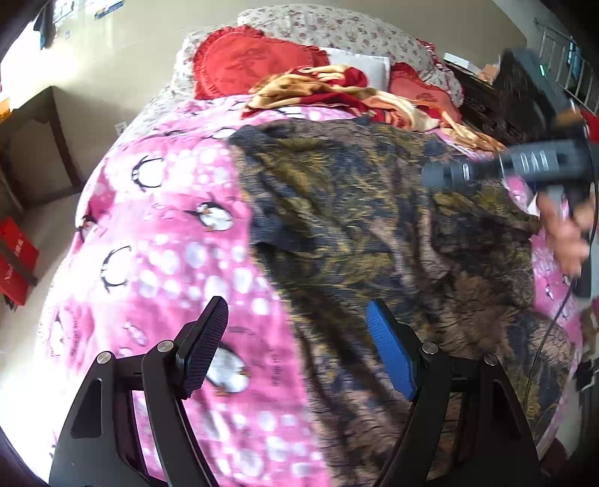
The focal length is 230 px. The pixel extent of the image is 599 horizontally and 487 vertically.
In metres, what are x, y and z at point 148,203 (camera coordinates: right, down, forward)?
(-0.170, -0.049, 0.224)

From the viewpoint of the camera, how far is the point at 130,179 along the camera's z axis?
0.777 ft

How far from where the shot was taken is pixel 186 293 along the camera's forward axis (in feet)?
0.552

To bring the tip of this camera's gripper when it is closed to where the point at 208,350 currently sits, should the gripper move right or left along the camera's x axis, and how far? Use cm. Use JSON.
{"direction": "left", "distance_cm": 3.5}

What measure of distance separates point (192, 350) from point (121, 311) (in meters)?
0.131

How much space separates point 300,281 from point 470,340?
0.181m

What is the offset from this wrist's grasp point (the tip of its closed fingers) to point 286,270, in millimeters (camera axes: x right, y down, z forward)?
(-8, -14, 61)

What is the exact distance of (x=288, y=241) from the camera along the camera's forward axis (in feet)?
0.650

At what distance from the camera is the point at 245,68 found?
0.529 m

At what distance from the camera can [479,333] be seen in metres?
0.169

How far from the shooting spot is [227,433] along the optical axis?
11.8 cm

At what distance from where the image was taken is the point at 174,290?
166mm

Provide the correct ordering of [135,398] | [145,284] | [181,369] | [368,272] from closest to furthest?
[181,369], [135,398], [145,284], [368,272]

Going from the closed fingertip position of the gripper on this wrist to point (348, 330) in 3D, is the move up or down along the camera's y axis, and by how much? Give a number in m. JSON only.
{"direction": "down", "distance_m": 0.033}

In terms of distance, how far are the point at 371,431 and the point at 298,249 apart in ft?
0.544

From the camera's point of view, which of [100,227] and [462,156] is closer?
[100,227]

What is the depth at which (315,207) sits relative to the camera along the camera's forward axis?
0.229 meters

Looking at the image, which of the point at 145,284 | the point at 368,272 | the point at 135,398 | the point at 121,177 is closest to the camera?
the point at 135,398

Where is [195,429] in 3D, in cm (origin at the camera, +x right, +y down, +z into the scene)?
(-7.2, 13.0, 11.3)

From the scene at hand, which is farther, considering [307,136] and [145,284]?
[307,136]

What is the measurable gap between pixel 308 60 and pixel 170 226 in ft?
2.220

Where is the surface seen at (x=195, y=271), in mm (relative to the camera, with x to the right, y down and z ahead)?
(-85, 21, 180)

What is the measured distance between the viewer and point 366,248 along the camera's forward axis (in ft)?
0.690

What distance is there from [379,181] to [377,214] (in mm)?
47

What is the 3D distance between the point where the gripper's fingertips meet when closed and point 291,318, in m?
0.042

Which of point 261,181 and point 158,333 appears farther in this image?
point 261,181

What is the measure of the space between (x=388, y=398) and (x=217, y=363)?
0.428 ft
